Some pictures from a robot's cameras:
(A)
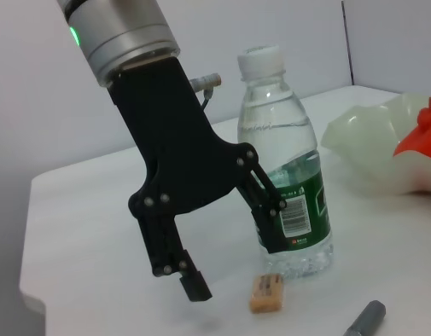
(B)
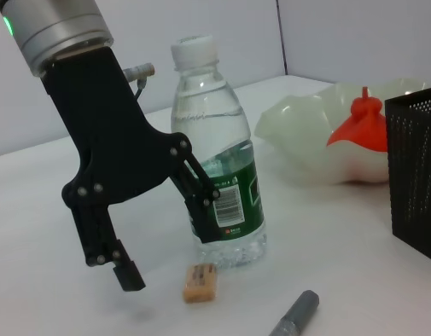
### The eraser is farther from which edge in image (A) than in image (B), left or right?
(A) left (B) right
(A) left

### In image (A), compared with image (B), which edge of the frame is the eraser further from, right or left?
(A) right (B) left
(B) left

